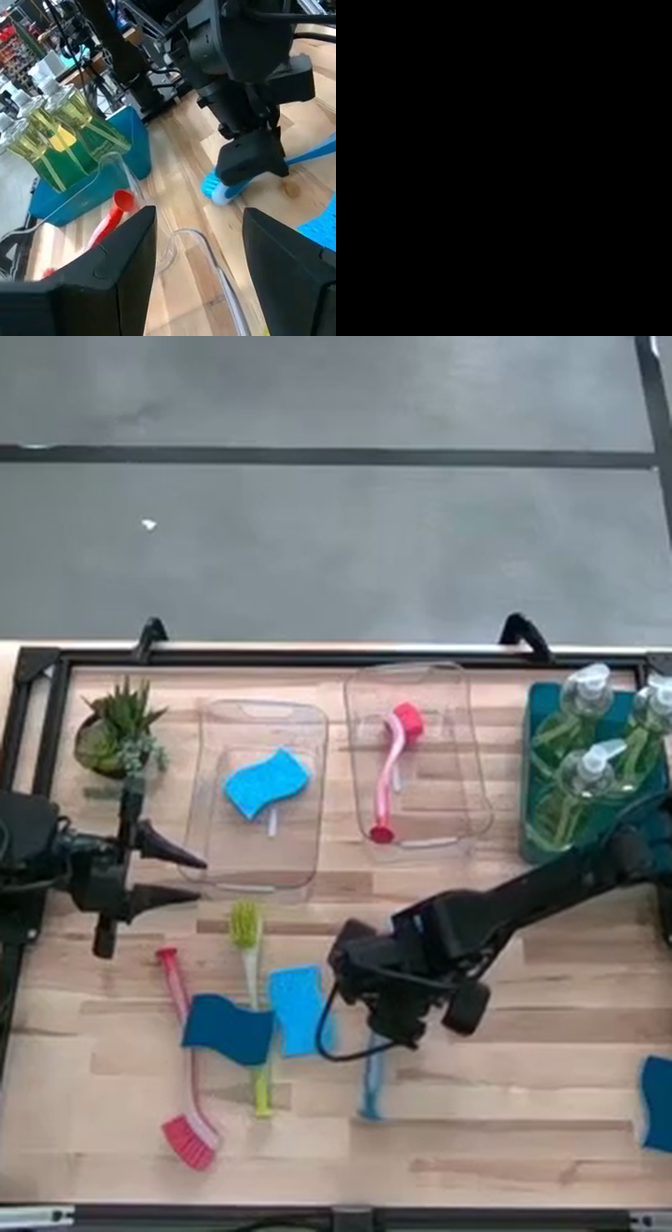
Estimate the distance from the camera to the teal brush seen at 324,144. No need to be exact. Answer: 35 cm.
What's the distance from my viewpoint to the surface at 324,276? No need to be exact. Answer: 6 cm.
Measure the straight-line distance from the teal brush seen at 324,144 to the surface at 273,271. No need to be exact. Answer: 32 cm.
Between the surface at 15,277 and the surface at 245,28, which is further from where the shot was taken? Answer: The surface at 15,277.
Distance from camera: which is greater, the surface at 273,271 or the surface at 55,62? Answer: The surface at 55,62.
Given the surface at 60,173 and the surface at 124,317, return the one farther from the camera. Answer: The surface at 60,173.
